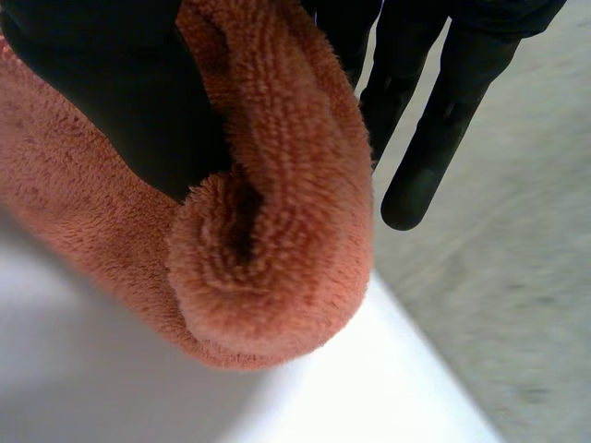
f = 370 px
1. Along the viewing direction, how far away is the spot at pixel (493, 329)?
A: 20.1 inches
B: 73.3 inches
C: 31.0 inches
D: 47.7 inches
A
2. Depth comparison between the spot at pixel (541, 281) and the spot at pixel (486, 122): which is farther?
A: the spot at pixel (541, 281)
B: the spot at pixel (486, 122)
B
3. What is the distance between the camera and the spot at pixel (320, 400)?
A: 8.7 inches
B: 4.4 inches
A
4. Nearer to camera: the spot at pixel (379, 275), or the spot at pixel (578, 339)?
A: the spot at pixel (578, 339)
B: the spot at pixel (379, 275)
A
